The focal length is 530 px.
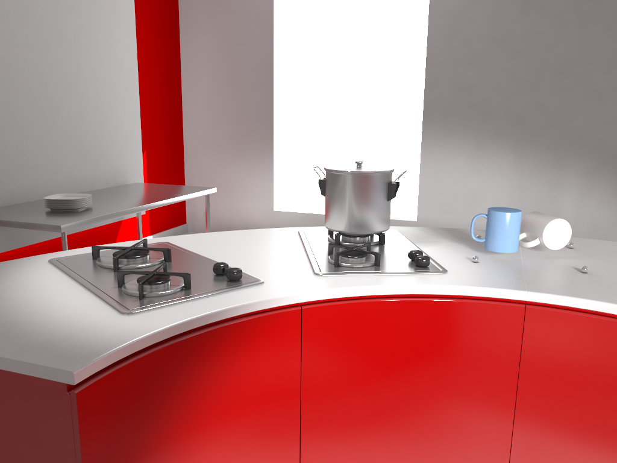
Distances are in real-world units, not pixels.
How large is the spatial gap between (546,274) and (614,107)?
3.65 meters

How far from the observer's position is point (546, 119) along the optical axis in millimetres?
4325

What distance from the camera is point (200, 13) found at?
202 inches

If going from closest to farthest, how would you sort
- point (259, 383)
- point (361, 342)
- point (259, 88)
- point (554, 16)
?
point (259, 383)
point (361, 342)
point (554, 16)
point (259, 88)

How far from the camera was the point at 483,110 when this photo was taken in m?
4.47

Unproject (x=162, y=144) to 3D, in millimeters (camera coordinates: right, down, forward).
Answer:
(-1402, -835, 5126)

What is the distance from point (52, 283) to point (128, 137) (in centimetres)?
334

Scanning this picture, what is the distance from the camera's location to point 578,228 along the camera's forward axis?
441cm

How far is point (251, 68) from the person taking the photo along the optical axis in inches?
200

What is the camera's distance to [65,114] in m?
3.56

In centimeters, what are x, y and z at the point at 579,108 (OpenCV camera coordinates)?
(215, -98, 424)

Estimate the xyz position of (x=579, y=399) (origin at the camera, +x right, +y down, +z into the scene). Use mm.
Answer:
(541, 335, 1065)

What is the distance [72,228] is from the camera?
266 cm

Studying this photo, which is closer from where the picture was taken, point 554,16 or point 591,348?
point 591,348

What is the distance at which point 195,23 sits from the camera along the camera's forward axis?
17.0 ft

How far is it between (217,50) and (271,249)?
425cm

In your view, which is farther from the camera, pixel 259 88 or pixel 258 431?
pixel 259 88

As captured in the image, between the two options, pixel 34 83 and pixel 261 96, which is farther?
pixel 261 96

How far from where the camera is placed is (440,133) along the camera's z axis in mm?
4619

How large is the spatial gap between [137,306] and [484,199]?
4.11 metres

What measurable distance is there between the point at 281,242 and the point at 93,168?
9.33 ft

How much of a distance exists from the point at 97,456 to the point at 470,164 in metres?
4.27

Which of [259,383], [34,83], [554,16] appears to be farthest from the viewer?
[554,16]
